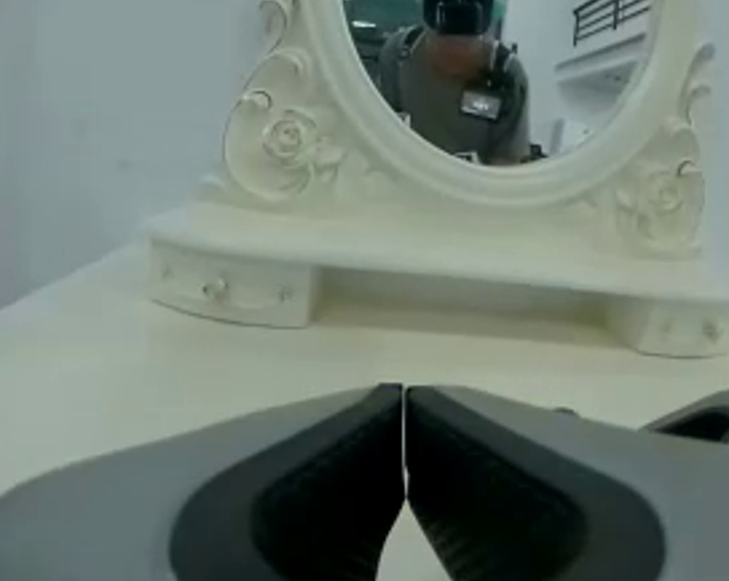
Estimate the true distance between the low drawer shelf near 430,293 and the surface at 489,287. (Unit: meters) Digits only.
0.077

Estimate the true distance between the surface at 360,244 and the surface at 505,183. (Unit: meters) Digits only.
0.194

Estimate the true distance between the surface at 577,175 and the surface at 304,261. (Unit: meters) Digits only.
0.351

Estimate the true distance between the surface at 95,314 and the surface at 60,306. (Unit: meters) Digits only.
0.045

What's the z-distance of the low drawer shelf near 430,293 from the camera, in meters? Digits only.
0.526

